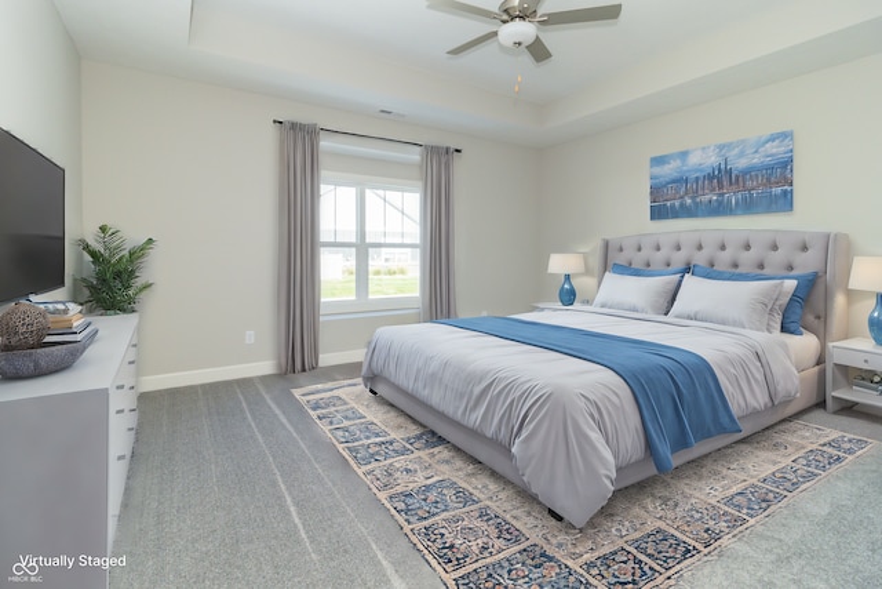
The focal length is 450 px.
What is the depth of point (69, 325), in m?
1.702
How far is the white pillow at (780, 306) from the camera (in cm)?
320.5
